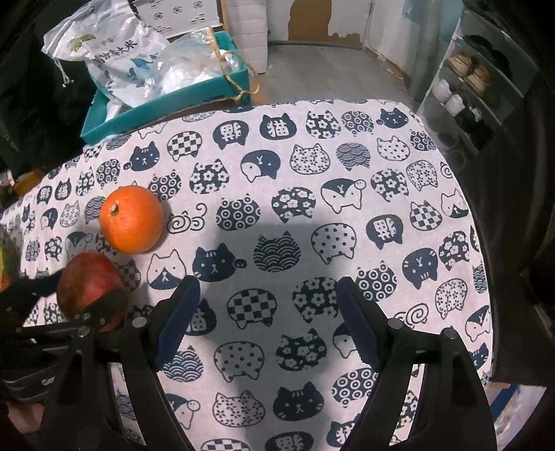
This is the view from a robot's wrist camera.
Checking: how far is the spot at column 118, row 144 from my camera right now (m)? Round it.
about 0.21 meters

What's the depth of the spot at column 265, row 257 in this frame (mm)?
about 183 millimeters

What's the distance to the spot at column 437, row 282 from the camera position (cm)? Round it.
about 15 centimeters

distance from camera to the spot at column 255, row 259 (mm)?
about 183 millimeters

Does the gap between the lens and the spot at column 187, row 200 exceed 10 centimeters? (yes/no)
yes

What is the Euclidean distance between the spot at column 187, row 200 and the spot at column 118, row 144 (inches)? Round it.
about 5 inches

